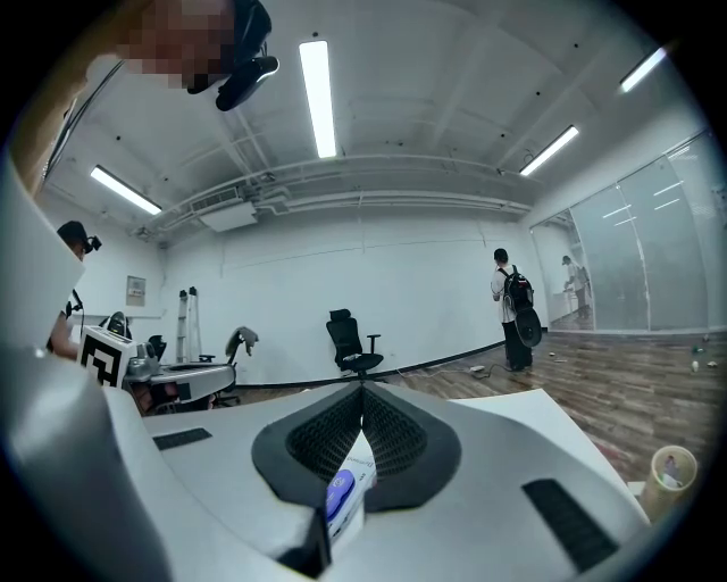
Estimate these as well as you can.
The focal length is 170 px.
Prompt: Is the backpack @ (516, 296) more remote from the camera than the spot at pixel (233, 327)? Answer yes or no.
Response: no

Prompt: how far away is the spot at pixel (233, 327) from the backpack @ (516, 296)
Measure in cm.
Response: 393.2 cm

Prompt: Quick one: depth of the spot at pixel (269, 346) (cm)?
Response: 235.1 cm

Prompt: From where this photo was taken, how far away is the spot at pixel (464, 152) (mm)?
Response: 2318 mm

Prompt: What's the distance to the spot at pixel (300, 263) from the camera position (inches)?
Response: 100.2 in

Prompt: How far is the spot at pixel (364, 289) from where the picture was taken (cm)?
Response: 259.0 cm

